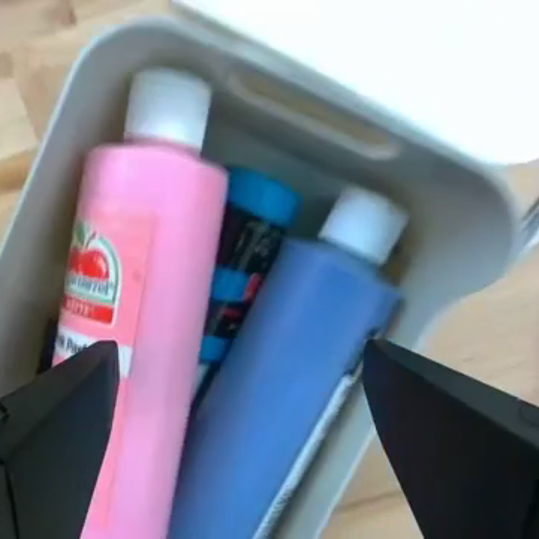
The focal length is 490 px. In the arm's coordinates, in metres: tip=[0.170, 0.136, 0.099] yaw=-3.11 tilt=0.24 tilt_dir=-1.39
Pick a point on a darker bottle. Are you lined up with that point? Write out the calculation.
Darker bottle: pixel (244, 247)
Spot straight below the gripper: (234, 302)
Gap right in the image ≈ 0.004 m
Gap up in the image ≈ 0.021 m
Image right, in the arm's axes = (cos(yaw), sin(yaw)) = (cos(-3.11), sin(-3.11)) = (-1.000, -0.032)
Image up, in the arm's axes = (-sin(yaw), cos(yaw)) = (0.032, -1.000)
Move = gap right × image right + gap up × image up = 0.004 × (-1.000, -0.032) + 0.021 × (0.032, -1.000) = (-0.003, -0.021) m
Target = tip + move = (0.170, 0.136) + (-0.003, -0.021) = (0.167, 0.115) m
Distance to move = √((-0.003)² + (-0.021)²) = 0.021 m
Lined up (within 0.02 m)? 0.021 ≥ 0.02, so no
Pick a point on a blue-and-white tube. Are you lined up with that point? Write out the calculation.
Blue-and-white tube: pixel (294, 375)
Spot straight below the gripper: (234, 302)
Gap right in the image ≈ 0.020 m
Gap up in the image ≈ -0.024 m
Image right, in the arm's axes = (cos(yaw), sin(yaw)) = (cos(-3.11), sin(-3.11)) = (-1.000, -0.032)
Image up, in the arm's axes = (-sin(yaw), cos(yaw)) = (0.032, -1.000)
Move = gap right × image right + gap up × image up = 0.020 × (-1.000, -0.032) + (-0.024) × (0.032, -1.000) = (-0.021, 0.023) m
Target = tip + move = (0.170, 0.136) + (-0.021, 0.023) = (0.149, 0.159) m
Distance to move = √((-0.021)² + 0.023²) = 0.031 m
Lined up (within 0.02 m)? 0.031 ≥ 0.02, so no
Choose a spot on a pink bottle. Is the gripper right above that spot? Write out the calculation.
Pink bottle: pixel (136, 286)
Spot straight below the gripper: (234, 302)
Gap right in the image ≈ -0.031 m
Gap up in the image ≈ 0.012 m
Image right, in the arm's axes = (cos(yaw), sin(yaw)) = (cos(-3.11), sin(-3.11)) = (-1.000, -0.032)
Image up, in the arm's axes = (-sin(yaw), cos(yaw)) = (0.032, -1.000)
Move = gap right × image right + gap up × image up = -0.031 × (-1.000, -0.032) + 0.012 × (0.032, -1.000) = (0.031, -0.011) m
Target = tip + move = (0.170, 0.136) + (0.031, -0.011) = (0.201, 0.125) m
Distance to move = √(0.031² + (-0.011)²) = 0.033 m
Lined up (within 0.02 m)? 0.033 ≥ 0.02, so no
